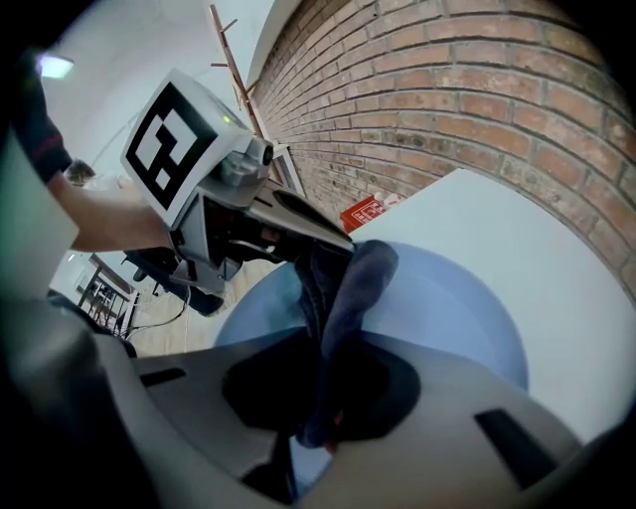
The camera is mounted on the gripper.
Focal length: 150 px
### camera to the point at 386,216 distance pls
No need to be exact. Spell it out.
Twenty-two centimetres.

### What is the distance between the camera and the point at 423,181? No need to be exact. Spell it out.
Forty centimetres.

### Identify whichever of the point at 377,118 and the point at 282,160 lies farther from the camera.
The point at 282,160.

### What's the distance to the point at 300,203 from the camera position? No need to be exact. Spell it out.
Fourteen centimetres.

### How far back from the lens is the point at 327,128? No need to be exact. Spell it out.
Sixty-four centimetres.

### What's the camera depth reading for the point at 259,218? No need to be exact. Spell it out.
Nine centimetres.

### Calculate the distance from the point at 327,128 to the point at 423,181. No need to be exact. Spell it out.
Fifty-seven centimetres.

